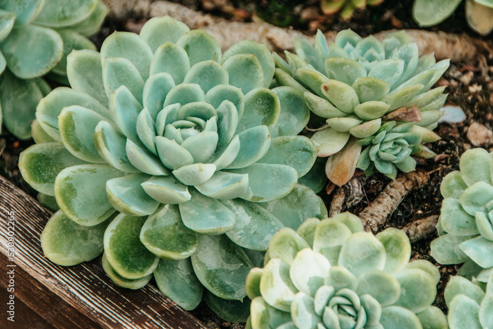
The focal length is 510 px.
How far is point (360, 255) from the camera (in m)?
0.19
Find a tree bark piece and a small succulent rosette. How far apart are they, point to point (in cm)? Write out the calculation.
Tree bark piece: pixel (391, 200), depth ≈ 26.3 cm
Small succulent rosette: pixel (171, 162), depth ≈ 21.5 cm
Gap across the image ≈ 10.7 cm
Depth gap = 26.3 − 21.5 = 4.8 cm
Total distance = √(gap across the image² + depth gap²) = √(10.7² + 4.8²) = 11.7 cm
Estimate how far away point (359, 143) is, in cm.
25.4
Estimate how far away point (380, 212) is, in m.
0.26
